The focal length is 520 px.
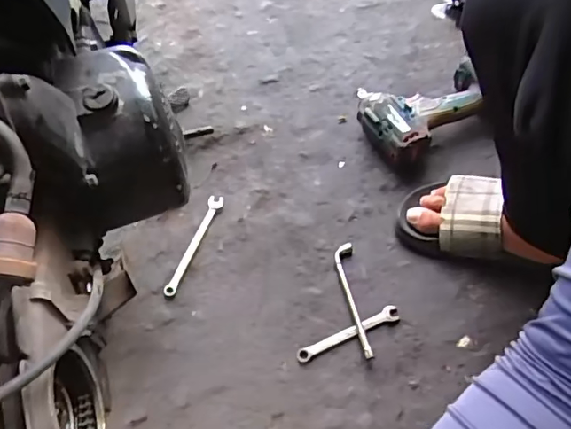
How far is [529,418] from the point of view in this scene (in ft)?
1.096

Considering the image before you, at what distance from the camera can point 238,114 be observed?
2.745ft

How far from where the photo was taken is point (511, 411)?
0.339m

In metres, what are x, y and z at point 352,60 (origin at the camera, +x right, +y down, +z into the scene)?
(0.113, -0.260, 0.875)

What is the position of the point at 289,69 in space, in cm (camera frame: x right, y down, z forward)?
(0.7, -24.5, 87.7)

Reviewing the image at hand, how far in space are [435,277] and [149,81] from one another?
0.455 m

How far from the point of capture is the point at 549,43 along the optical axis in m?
0.308

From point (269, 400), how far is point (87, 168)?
0.376m

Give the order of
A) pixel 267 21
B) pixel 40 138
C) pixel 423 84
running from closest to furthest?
1. pixel 40 138
2. pixel 423 84
3. pixel 267 21

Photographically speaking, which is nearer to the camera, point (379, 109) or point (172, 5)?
point (379, 109)

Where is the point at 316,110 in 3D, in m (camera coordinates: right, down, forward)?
(0.050, -0.166, 0.828)

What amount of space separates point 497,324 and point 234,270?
0.347 m

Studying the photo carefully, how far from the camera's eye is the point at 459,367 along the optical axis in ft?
2.064

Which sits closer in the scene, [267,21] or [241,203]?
[241,203]

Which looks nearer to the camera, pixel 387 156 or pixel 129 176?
pixel 129 176

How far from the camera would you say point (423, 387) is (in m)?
0.621

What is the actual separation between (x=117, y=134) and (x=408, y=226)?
438mm

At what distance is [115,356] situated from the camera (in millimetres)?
627

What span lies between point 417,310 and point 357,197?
18.4cm

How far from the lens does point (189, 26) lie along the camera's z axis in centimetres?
94.2

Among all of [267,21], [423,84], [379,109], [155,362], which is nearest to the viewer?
[155,362]

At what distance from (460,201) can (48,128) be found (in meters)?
0.513

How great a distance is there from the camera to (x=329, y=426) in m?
0.603
